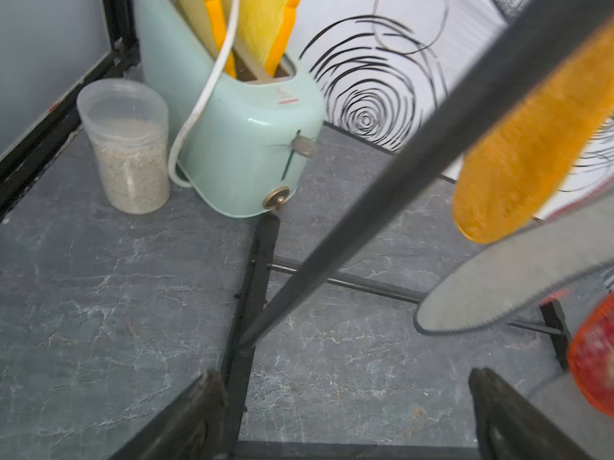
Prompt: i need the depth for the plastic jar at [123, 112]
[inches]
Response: Roughly 10.1 inches from the viewpoint.

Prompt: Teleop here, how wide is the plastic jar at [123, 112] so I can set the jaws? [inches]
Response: I'd estimate 2.6 inches.

